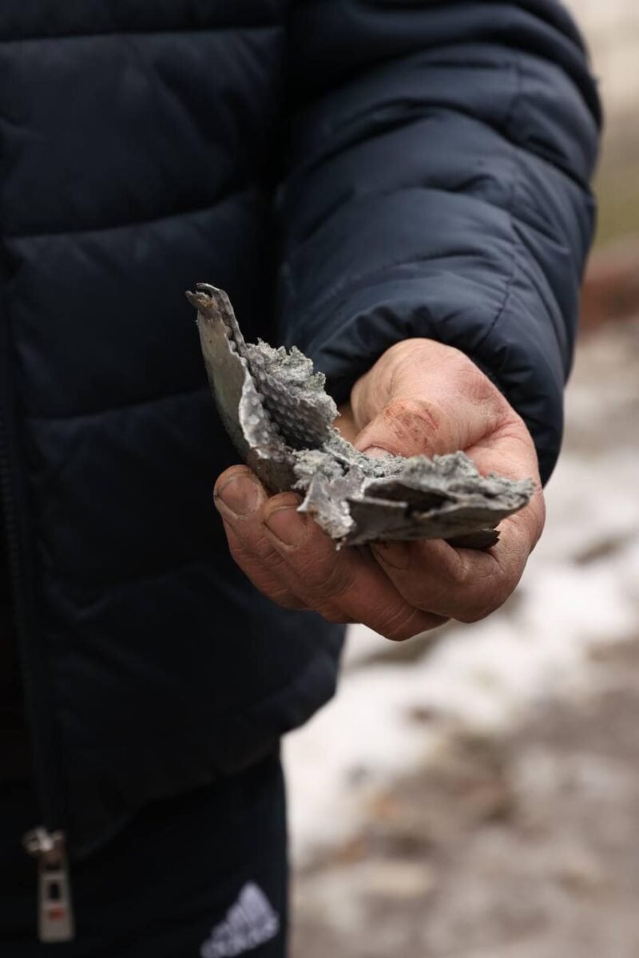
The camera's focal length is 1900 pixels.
(1) will need to grip the zipper pull at (x=52, y=885), how wide is it
I need it in millimeters.
Solution: 14 millimeters
(2) Q: distance between the twisted metal shard at (x=327, y=461) and the zipper pull at (x=52, y=885) in millimeters?
Solution: 276 millimeters
(3) camera to the twisted metal shard at (x=327, y=461) distance pls
I need it in millimeters.
Solution: 628 millimeters
(4) Actual length of the twisted metal shard at (x=327, y=461), please. I need it in millimeters.
Solution: 129 millimeters
(5) What's the distance from my viewpoint to the zipper pull at (x=52, y=885) in millimeters?
Solution: 804 millimeters
(6) What's the overall length of the zipper pull at (x=52, y=885) in millimeters?
Solution: 48 millimeters
